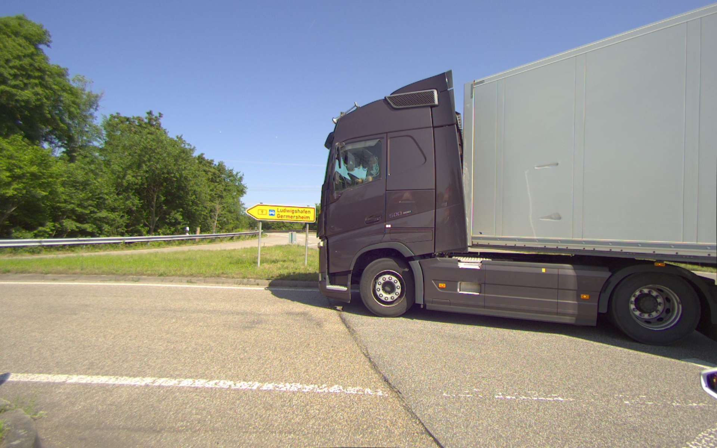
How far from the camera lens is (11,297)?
22.2 ft

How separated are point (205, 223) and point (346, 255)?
63923 mm

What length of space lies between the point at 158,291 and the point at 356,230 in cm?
454

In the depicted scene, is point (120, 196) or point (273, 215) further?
point (120, 196)

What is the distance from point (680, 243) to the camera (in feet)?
14.7

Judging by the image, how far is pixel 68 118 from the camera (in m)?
40.3

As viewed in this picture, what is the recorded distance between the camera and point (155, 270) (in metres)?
9.57

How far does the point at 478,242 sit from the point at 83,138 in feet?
156

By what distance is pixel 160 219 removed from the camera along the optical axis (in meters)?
32.8

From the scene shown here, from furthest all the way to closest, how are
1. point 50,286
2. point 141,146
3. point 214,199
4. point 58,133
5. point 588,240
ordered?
1. point 214,199
2. point 58,133
3. point 141,146
4. point 50,286
5. point 588,240

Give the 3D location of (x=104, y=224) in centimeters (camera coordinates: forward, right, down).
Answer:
(2595, -1811, -14)

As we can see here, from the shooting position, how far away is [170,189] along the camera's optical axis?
30.9 metres

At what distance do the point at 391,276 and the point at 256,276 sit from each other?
4541mm

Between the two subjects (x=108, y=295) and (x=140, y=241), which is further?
(x=140, y=241)

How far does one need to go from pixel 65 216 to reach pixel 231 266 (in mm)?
23073

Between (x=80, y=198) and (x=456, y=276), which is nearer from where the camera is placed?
(x=456, y=276)

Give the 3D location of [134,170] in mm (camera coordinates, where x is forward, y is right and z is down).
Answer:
(29281, -18013, -4312)

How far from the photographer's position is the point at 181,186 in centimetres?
3159

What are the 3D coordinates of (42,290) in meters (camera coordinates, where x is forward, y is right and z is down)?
(7.44, -6.44, 1.25)

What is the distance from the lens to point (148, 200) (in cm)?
3267

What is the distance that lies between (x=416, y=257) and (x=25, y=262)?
36.8 feet

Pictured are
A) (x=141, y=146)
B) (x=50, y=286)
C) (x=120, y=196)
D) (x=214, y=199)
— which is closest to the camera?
(x=50, y=286)

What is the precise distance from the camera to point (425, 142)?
609cm
